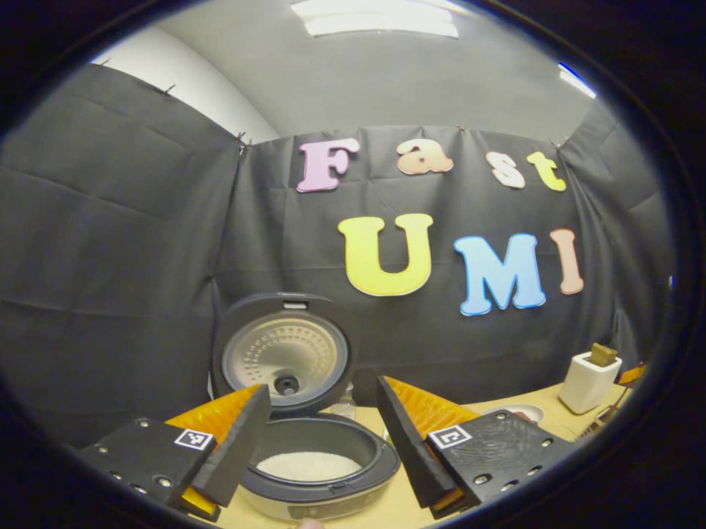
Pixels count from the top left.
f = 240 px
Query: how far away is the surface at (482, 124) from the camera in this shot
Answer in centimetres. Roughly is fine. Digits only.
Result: 194
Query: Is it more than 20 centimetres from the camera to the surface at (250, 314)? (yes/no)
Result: yes
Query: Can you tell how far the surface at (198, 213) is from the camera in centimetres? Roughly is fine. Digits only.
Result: 83
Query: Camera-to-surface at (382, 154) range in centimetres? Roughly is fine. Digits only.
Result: 103
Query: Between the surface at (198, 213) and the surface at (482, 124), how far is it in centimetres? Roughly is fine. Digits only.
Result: 292
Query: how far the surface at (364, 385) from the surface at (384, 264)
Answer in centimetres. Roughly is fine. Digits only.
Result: 52
